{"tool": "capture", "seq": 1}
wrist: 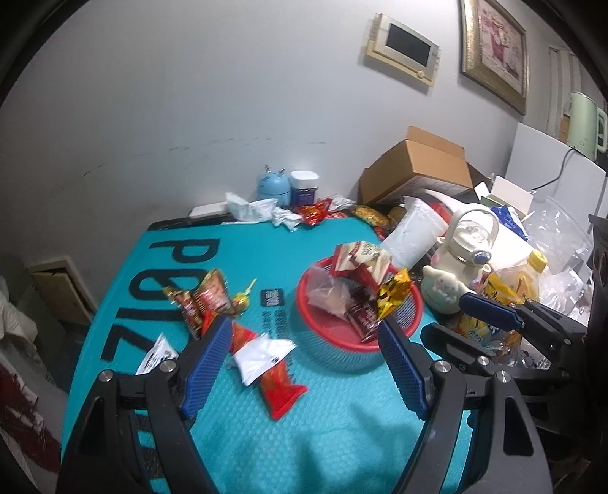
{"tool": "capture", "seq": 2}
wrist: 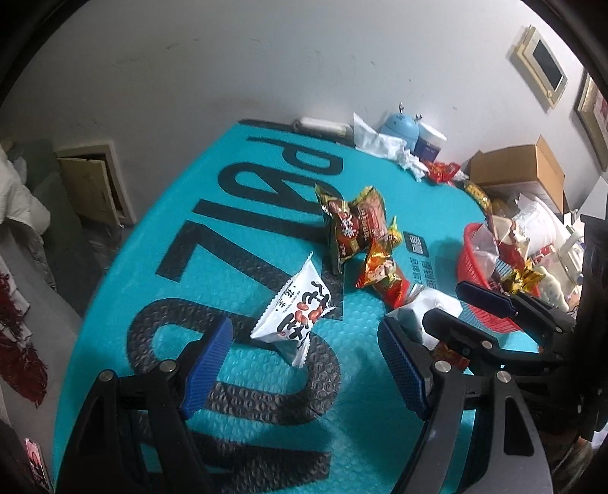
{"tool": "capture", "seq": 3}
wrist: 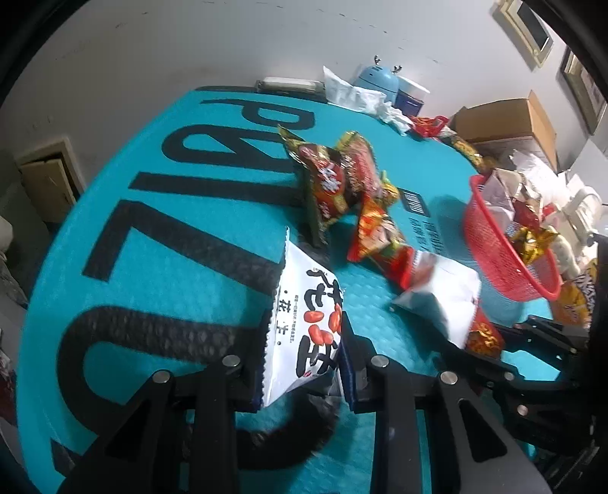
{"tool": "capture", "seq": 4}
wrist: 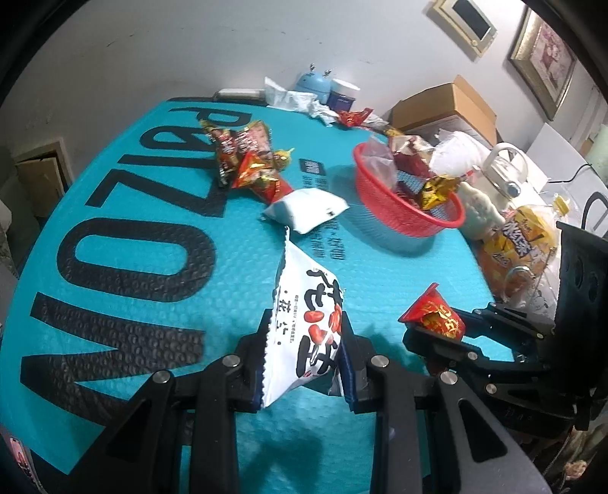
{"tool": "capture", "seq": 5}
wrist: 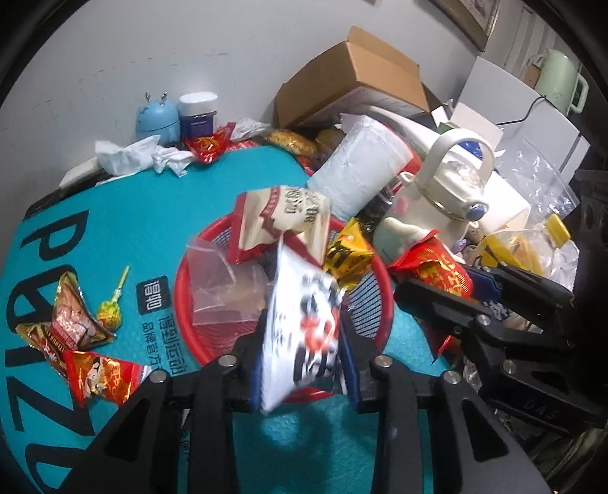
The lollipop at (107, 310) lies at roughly 15.8 cm from the camera.
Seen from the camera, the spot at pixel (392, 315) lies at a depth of 17.7 cm.
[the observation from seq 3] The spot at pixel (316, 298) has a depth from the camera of 10.4 cm.
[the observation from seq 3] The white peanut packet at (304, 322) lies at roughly 9.6 cm from the camera.
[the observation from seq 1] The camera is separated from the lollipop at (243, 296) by 34.3 cm.
